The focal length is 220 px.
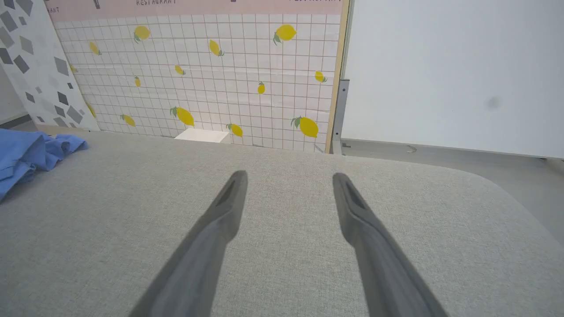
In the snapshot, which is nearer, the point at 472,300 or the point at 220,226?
the point at 220,226

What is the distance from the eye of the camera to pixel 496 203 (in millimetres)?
340

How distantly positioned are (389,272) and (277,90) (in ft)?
2.89

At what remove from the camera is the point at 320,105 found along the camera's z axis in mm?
879

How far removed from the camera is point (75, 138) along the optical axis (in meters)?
0.44

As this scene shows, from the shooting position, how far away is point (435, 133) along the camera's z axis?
104.1cm

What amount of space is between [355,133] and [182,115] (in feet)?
2.85

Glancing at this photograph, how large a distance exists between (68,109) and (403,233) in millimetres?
1675

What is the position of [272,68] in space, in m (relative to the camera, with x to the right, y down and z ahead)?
(-0.031, -0.348, 0.844)

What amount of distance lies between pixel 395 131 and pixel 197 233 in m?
1.17

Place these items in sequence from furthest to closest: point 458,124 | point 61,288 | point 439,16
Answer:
point 458,124, point 439,16, point 61,288

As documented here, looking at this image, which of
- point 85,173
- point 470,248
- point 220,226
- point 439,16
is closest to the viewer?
point 220,226

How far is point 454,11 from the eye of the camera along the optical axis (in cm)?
79.2

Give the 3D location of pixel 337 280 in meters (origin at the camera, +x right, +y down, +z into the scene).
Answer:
(0.058, 0.127, 0.221)

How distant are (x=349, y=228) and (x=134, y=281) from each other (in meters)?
0.24

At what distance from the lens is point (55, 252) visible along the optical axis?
239 millimetres

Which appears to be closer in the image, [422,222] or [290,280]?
[290,280]

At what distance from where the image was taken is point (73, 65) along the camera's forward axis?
3.359 ft

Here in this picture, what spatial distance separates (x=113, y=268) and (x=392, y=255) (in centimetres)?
28.0

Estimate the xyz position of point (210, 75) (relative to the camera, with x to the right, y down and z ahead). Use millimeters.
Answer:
(-296, -349, 912)

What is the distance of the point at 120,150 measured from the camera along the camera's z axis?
44.7 cm

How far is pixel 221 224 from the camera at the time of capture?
0.272ft
